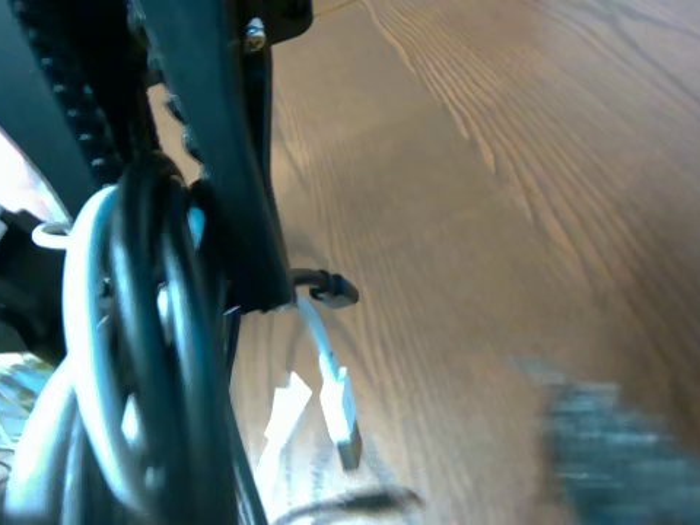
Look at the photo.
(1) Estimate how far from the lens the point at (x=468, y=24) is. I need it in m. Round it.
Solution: About 0.66 m from the camera.
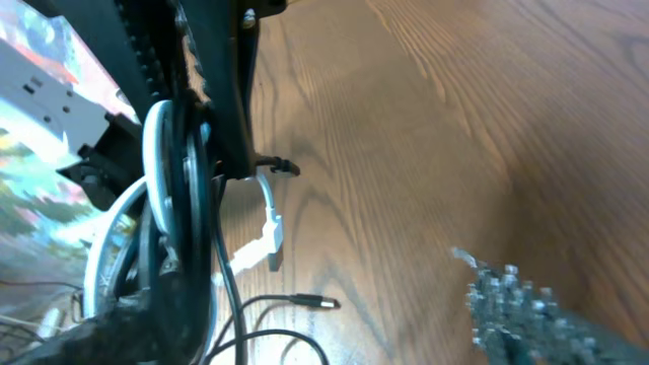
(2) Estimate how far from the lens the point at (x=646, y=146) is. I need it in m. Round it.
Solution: About 0.34 m from the camera.
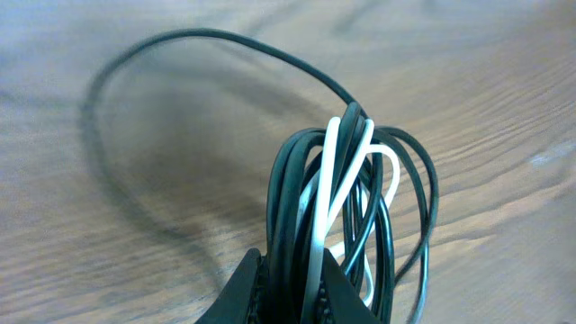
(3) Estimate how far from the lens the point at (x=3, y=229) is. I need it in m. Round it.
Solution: About 0.18 m from the camera.
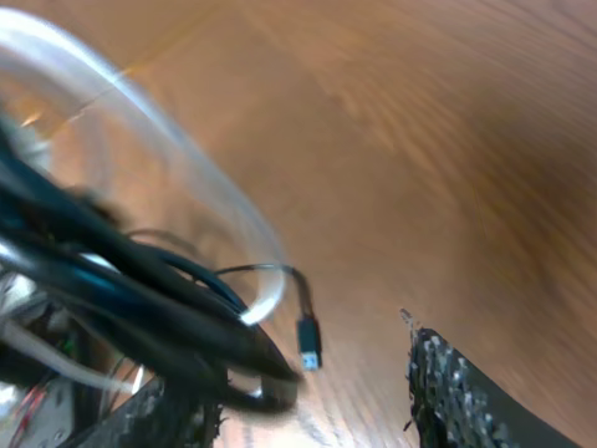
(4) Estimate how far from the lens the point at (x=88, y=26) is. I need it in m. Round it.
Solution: About 0.74 m from the camera.
